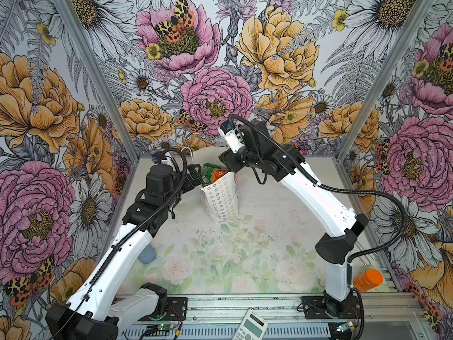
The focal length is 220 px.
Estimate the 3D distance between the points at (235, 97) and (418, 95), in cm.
68.6
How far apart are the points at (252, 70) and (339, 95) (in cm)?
42.2
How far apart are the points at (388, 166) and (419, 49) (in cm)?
43.3
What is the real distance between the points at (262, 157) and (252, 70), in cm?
55.2
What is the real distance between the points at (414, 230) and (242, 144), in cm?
71.5
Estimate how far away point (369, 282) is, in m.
0.724
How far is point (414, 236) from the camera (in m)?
0.784
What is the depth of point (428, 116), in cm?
72.9
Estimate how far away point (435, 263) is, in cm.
70.9
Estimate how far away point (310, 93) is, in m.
0.990
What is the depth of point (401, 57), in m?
0.832
